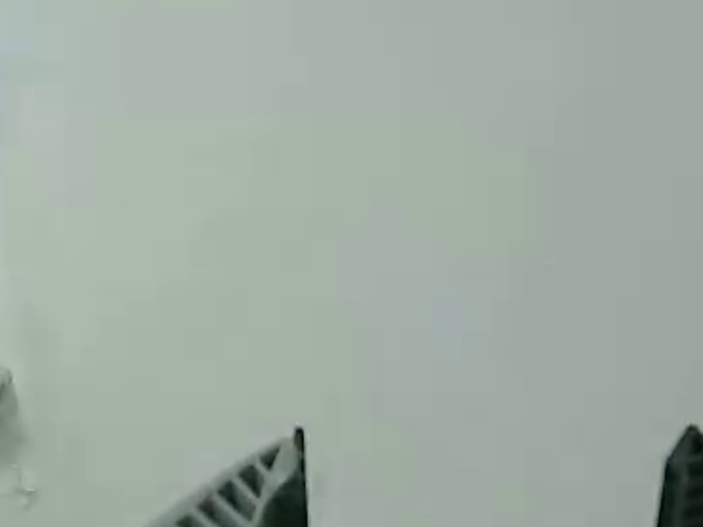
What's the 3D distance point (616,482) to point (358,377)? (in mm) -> Approximately 173 mm
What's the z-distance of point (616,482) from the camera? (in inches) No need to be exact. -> Approximately 20 in
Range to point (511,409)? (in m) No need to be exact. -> Approximately 0.53 m
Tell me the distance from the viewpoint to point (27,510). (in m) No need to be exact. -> Approximately 0.60 m
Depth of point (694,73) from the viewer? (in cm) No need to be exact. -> Approximately 52 cm
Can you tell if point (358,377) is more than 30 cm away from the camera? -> Yes
